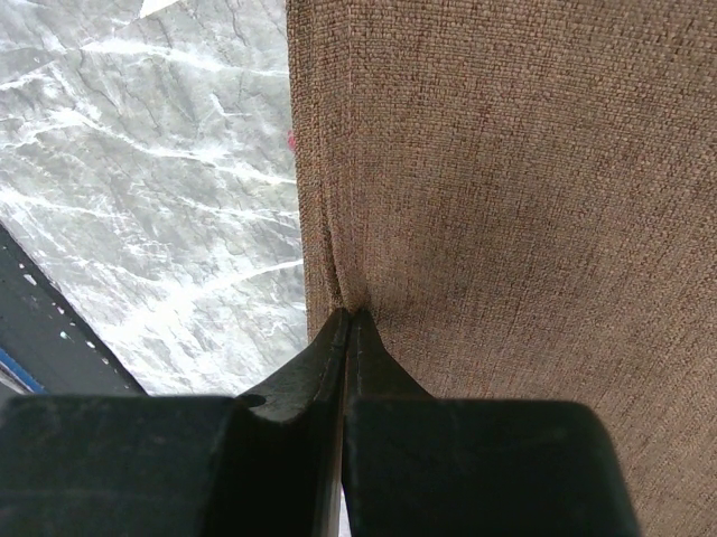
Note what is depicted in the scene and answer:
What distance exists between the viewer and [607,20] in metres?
0.088

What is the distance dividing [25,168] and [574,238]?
0.577 feet

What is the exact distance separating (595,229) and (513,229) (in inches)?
0.80

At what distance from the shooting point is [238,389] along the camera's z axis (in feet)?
0.643

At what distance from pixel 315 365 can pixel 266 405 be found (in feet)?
0.079

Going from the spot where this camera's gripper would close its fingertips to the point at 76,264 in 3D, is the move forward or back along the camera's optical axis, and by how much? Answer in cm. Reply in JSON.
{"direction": "forward", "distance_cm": 2.1}

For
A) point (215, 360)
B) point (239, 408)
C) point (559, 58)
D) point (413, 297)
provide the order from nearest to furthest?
point (239, 408) < point (559, 58) < point (413, 297) < point (215, 360)

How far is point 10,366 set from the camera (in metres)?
0.218

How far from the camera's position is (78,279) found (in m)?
0.176

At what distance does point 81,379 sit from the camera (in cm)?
21.7

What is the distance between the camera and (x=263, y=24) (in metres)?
0.105

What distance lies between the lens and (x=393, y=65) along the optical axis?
0.101 m

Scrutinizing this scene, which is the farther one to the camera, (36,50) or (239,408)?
(36,50)

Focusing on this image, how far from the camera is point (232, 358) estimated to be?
18.4 cm

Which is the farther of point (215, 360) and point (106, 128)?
point (215, 360)

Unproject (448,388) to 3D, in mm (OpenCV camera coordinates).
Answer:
(29, 44, 159)

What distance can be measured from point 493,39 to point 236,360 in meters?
0.150

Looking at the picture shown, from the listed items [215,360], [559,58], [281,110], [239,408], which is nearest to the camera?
[239,408]

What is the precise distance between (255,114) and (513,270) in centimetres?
8.4

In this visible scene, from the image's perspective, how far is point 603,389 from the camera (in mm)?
143

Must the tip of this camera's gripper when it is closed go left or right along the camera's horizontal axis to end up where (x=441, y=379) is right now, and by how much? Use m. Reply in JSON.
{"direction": "right", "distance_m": 0.032}

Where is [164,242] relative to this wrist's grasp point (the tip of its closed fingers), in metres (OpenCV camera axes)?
(-0.066, -0.027, 0.005)

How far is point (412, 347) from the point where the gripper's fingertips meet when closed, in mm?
23

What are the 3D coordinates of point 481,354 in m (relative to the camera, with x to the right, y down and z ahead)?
(0.038, 0.029, 0.146)

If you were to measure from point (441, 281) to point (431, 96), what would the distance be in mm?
54

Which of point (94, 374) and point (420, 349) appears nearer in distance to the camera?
point (420, 349)

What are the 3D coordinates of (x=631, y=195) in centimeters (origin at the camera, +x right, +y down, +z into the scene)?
(6.4, -1.7, 10.6)
